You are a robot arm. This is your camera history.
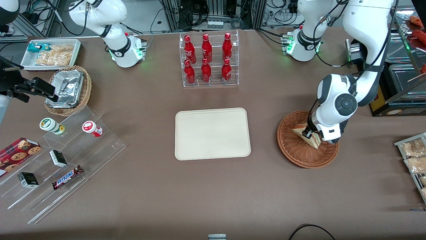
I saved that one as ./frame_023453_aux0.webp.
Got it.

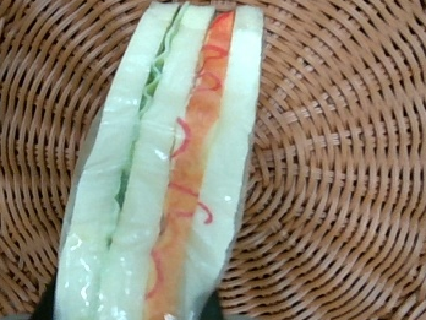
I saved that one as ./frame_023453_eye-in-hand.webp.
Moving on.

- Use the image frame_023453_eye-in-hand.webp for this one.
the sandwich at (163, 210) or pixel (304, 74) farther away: pixel (304, 74)
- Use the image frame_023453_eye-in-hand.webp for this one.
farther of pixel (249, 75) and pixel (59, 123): pixel (59, 123)
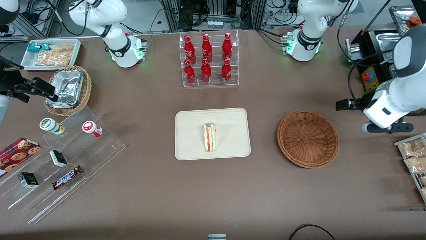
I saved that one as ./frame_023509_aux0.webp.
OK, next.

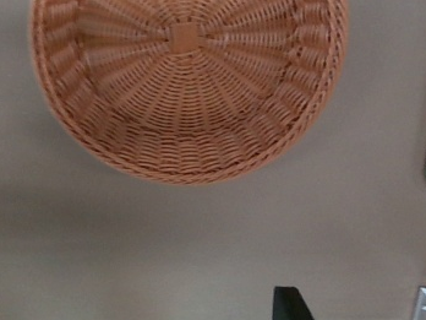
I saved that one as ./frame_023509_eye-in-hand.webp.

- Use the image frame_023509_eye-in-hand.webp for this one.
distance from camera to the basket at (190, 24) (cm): 46.7
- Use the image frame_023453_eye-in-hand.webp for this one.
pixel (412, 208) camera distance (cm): 21.5
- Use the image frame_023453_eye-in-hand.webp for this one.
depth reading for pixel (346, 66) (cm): 20.3
